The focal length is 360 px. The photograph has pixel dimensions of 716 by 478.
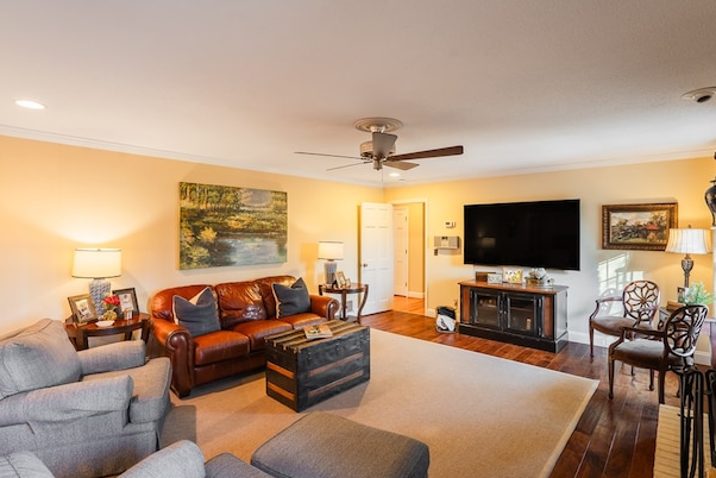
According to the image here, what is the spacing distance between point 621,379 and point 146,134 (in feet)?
17.5

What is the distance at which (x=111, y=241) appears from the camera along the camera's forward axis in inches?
157

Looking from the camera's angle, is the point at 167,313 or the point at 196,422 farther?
the point at 167,313

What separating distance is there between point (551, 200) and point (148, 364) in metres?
5.13

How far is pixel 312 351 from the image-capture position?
10.3ft

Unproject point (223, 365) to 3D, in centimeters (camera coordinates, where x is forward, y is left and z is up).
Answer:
(359, 132, -124)

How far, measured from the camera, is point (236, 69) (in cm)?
212

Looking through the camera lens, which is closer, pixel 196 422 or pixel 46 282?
pixel 196 422

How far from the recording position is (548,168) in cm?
507

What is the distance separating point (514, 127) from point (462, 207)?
2.87 m

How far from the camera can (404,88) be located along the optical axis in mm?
2373

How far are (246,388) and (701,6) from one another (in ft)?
13.3

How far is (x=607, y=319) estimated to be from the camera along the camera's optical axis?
13.7 feet

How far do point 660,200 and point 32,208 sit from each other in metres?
6.79

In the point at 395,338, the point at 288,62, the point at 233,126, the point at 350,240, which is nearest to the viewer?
the point at 288,62

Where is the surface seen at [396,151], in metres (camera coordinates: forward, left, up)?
(4.14, -0.44, 1.00)

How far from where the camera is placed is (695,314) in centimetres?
291

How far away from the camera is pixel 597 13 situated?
5.08ft

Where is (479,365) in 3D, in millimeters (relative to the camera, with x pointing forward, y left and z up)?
(4111, -1385, -1434)

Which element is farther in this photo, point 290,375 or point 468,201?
point 468,201

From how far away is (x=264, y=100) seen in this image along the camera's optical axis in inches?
103

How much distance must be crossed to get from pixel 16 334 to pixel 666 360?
493 cm

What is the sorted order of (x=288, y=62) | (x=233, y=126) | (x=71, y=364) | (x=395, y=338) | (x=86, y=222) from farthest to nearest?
(x=395, y=338) → (x=86, y=222) → (x=233, y=126) → (x=71, y=364) → (x=288, y=62)
